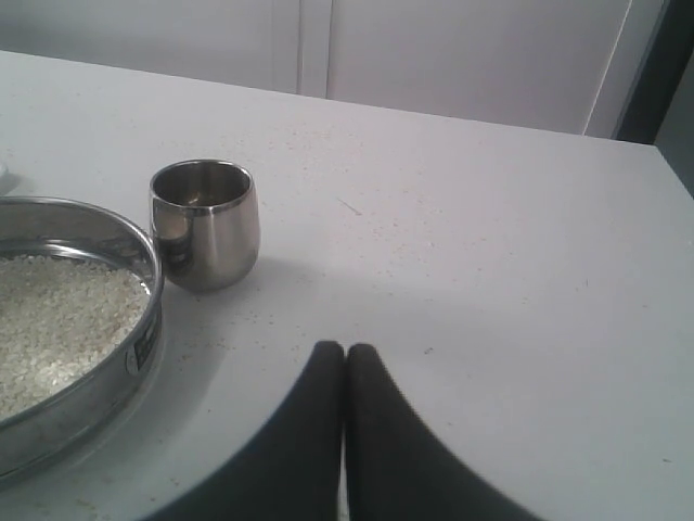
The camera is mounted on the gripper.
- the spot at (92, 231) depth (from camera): 15 inches
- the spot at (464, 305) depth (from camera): 16 inches
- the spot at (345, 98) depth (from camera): 44 inches
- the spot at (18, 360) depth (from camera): 12 inches
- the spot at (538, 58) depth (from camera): 38 inches
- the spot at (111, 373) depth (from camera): 11 inches
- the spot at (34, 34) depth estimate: 49 inches
